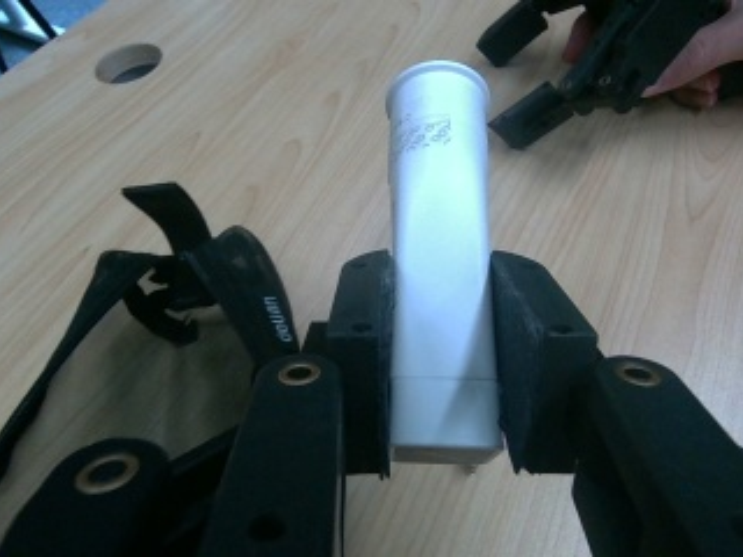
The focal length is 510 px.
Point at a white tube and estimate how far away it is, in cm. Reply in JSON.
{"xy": [439, 251], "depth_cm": 10.6}
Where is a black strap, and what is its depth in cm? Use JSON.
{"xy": [231, 291], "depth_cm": 16.4}
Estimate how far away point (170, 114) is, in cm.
33.1
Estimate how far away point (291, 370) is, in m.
0.075
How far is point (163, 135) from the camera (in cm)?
32.0
